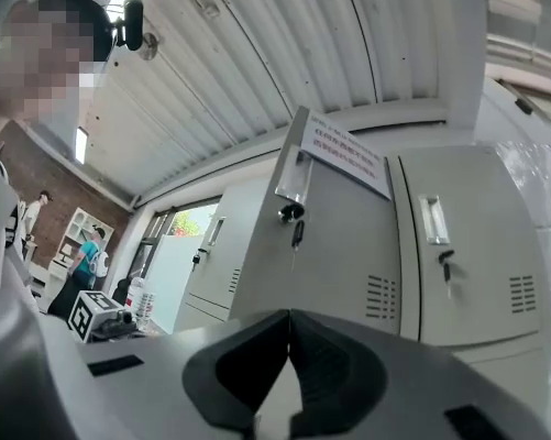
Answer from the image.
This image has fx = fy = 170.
depth of the spot at 229,145 (feet)	6.1
the spot at 200,215 z-depth (feet)	7.8
spatial distance the spot at 152,185 to the spot at 158,290 (feet)	7.3
